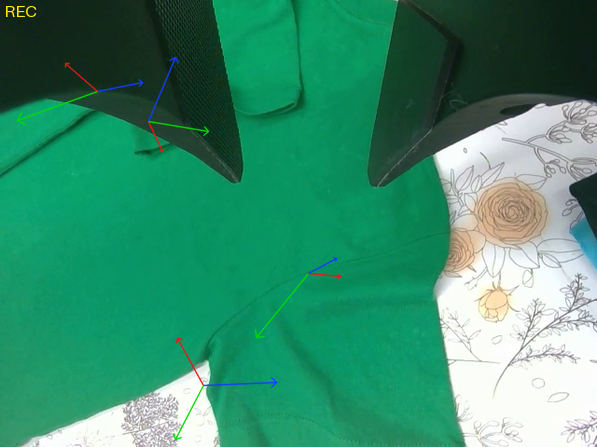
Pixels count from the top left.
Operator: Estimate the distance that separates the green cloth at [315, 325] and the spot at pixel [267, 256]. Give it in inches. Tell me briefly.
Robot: Straight line: 2.4 inches.
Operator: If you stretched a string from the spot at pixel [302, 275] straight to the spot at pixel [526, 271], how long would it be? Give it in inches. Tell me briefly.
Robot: Just about 5.5 inches.
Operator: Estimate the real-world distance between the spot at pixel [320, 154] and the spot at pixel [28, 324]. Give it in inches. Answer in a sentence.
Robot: The distance is about 12.4 inches.
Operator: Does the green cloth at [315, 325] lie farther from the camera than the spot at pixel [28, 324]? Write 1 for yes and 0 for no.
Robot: 0
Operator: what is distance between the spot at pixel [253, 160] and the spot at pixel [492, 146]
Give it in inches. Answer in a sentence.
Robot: I get 6.5 inches.
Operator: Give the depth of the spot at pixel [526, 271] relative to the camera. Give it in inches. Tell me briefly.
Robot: Roughly 8.4 inches from the viewpoint.
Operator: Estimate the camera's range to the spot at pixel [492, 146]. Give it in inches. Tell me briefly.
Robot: Depth: 8.9 inches.
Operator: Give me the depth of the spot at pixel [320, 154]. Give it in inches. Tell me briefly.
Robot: Maybe 10.3 inches.
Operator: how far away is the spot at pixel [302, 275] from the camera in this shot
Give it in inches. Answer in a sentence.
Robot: Its depth is about 10.0 inches.
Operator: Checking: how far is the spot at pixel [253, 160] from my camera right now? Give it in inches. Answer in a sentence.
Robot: The spot at pixel [253, 160] sits about 10.9 inches away.
